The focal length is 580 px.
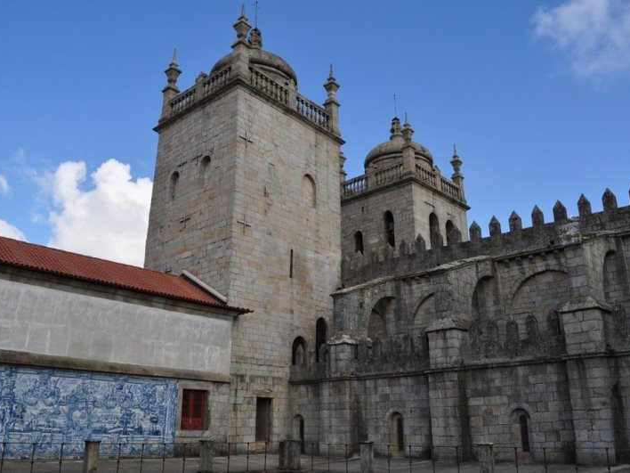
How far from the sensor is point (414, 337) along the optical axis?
2282 cm

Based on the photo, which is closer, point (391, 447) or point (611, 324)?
point (611, 324)

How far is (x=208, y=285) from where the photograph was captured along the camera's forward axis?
23.4 meters

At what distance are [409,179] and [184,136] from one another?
1335 centimetres

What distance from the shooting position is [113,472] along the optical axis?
1447cm

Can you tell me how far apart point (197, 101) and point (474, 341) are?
649 inches

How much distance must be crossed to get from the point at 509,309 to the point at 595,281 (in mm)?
4582

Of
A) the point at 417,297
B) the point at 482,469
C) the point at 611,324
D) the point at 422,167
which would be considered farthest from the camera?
the point at 422,167

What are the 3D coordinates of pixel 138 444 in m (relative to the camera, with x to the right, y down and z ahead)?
(-5.61, 6.61, 18.34)

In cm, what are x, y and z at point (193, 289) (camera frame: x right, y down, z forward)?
(-480, 211, 2287)

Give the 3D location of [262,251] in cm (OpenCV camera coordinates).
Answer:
(-219, 63, 2436)

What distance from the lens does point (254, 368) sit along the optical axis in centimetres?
2261

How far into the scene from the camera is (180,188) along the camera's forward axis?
88.5ft

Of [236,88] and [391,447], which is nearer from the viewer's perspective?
[391,447]

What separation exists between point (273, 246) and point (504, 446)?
1197 cm

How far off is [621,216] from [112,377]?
18015 mm

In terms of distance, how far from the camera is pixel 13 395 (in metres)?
15.9

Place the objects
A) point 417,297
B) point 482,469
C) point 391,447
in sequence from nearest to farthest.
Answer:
point 482,469
point 391,447
point 417,297

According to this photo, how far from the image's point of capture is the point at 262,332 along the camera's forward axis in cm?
2333

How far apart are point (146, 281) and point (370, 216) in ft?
58.8

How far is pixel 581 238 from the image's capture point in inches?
729

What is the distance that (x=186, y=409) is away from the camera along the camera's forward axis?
20.1m

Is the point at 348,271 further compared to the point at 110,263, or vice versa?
the point at 348,271
